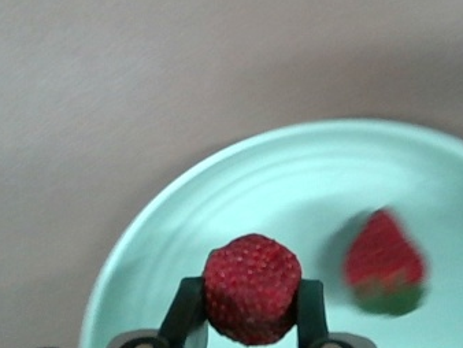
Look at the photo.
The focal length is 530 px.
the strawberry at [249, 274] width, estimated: 3 centimetres.
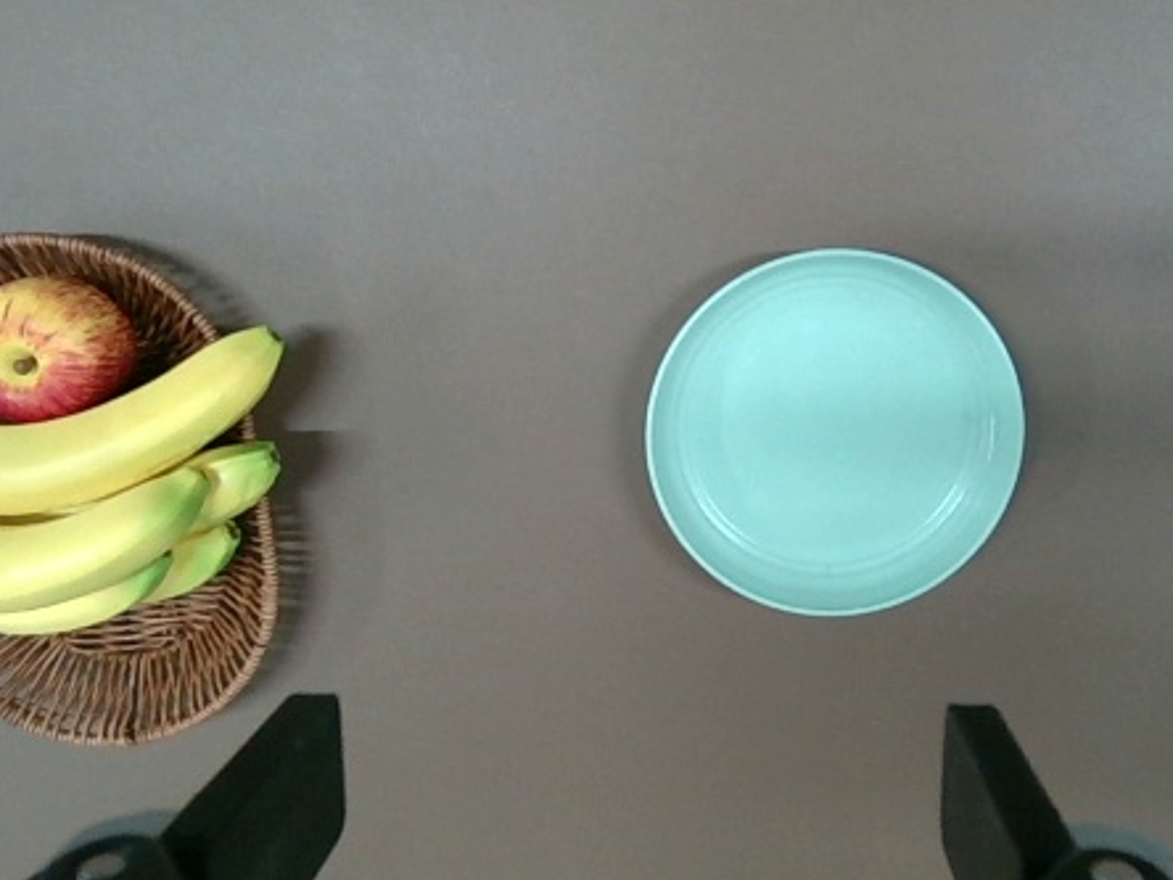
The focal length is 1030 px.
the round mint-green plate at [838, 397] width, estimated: 20 centimetres.
